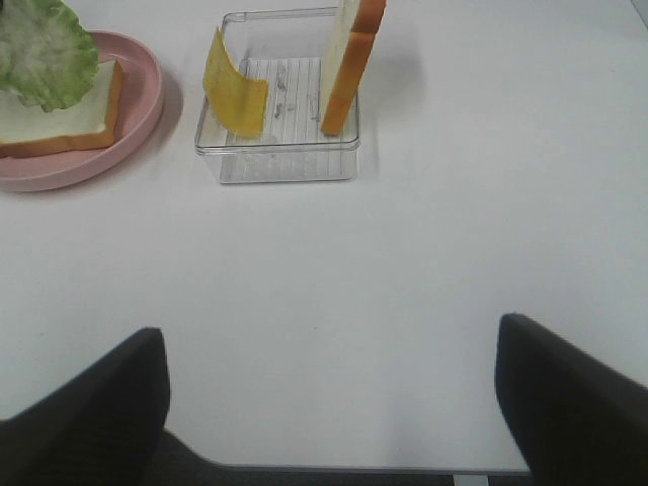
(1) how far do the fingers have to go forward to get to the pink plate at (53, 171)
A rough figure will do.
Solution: Something like 35 cm.
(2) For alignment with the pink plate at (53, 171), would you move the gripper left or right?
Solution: I'm going with left.
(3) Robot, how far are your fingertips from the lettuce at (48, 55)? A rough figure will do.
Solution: 43 cm away.
